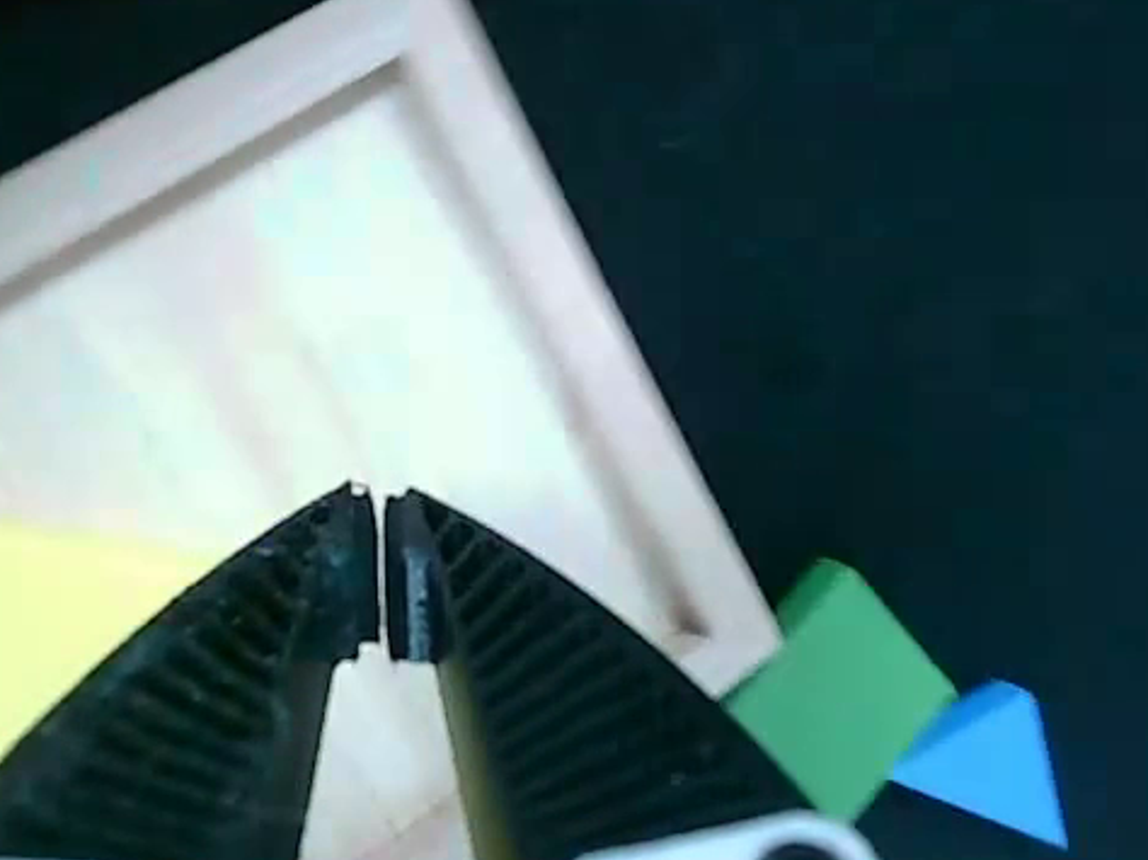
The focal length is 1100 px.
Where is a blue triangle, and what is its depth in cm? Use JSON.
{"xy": [984, 761], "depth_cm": 20.6}
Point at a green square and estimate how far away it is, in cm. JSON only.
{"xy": [851, 689], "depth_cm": 19.2}
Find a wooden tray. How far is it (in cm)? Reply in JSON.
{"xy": [306, 272], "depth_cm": 16.1}
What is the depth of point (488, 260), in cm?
16.6
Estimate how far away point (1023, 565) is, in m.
0.216
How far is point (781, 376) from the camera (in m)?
0.192
